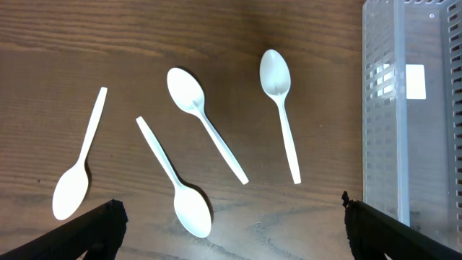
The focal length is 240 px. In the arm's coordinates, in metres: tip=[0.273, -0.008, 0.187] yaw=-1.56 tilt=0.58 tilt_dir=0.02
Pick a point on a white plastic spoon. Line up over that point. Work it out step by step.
White plastic spoon: at (275, 75)
Going straight down, the gripper lands at: (233, 176)
Offset right in the picture: about 0.052 m
Offset up in the picture: about 0.126 m
Picture right, in the arm's axes = (cos(yaw), sin(yaw)) = (cos(-1.56), sin(-1.56)) = (0.011, -1.000)
Picture up, in the arm's axes = (-sin(yaw), cos(yaw)) = (1.000, 0.011)
Move = offset right * picture right + offset up * picture up = 0.052 * (0.011, -1.000) + 0.126 * (1.000, 0.011) = (0.127, -0.051) m
New position = tip + move = (0.273, -0.008) + (0.127, -0.051) = (0.400, -0.059) m
Distance to move = sqrt(0.127^2 + (-0.051)^2) = 0.137 m
Lined up to begin with (within 0.02 m)? 0.137 >= 0.02, so no
